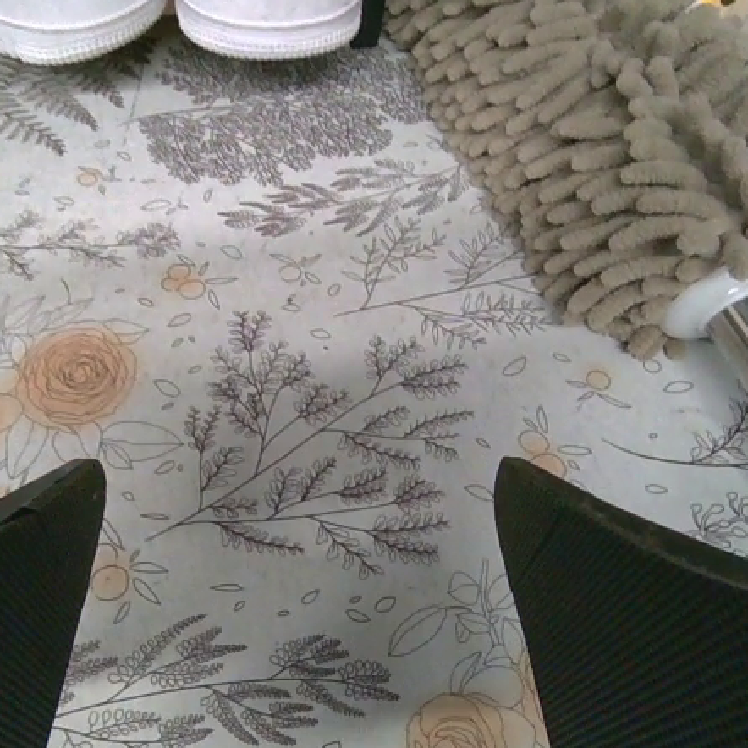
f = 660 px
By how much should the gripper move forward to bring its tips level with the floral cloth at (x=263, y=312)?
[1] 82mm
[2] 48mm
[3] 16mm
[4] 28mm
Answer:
1
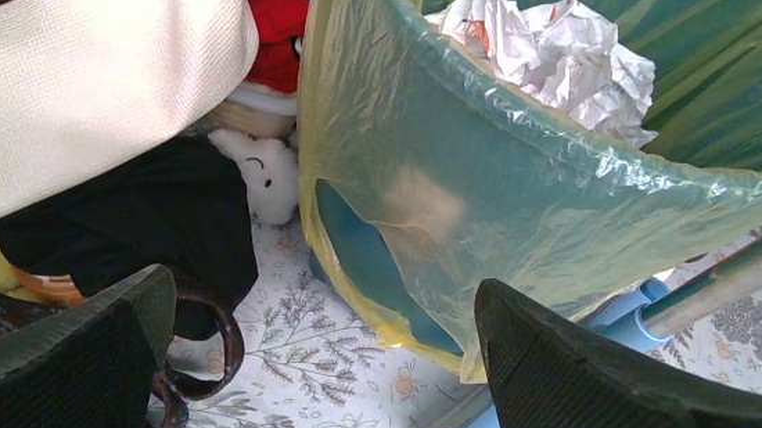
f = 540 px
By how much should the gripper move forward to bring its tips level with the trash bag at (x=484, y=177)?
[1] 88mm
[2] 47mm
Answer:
2
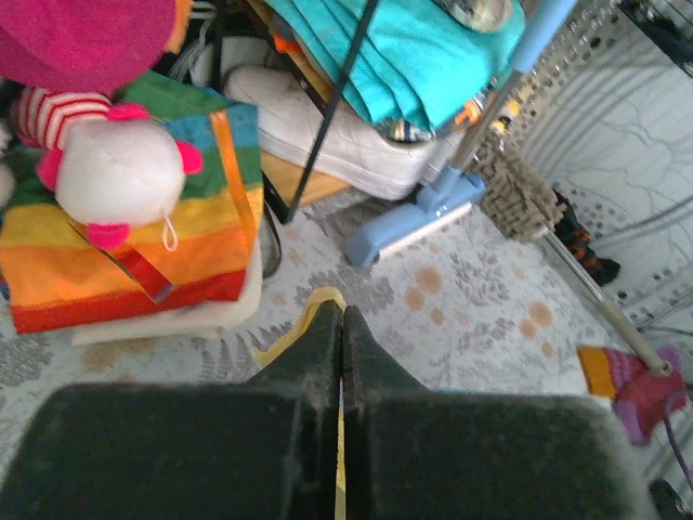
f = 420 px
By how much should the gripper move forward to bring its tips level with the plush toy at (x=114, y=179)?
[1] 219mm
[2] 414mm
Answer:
1
